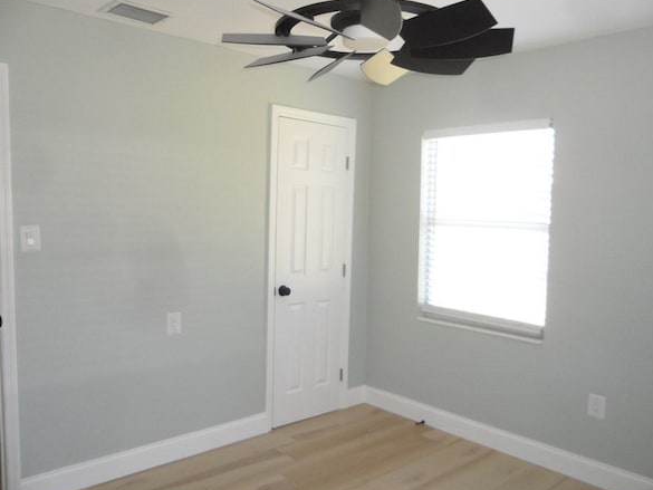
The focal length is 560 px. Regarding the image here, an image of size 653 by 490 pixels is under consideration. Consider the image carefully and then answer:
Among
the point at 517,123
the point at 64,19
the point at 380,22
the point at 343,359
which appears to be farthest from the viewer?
the point at 343,359

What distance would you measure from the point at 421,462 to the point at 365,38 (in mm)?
2656

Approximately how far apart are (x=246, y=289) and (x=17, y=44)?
1.82 metres

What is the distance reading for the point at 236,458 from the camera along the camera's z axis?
3379 millimetres

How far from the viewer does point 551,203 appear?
3.26 metres

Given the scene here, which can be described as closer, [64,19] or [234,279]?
[64,19]

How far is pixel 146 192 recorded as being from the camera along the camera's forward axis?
3126 millimetres

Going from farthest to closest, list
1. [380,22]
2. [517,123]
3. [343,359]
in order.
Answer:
1. [343,359]
2. [517,123]
3. [380,22]

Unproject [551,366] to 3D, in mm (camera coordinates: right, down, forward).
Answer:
(1332, 719, 3296)

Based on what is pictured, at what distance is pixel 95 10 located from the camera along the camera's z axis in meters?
2.79

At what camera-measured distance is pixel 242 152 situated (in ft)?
11.6

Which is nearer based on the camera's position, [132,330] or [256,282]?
[132,330]

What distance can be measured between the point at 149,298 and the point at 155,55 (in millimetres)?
1353

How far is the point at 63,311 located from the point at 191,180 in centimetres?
101

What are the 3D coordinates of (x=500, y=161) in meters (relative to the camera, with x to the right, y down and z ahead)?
(1.09, -0.53, 3.52)

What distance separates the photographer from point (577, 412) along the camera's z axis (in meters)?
3.19

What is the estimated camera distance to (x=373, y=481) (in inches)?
123

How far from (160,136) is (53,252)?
2.81ft

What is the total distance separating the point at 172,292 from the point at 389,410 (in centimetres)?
193

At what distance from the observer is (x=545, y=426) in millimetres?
3327

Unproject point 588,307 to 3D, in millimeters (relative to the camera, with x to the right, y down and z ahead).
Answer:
(1468, 350, 3123)

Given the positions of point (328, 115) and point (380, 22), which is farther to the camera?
point (328, 115)

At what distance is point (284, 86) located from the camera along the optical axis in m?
3.72
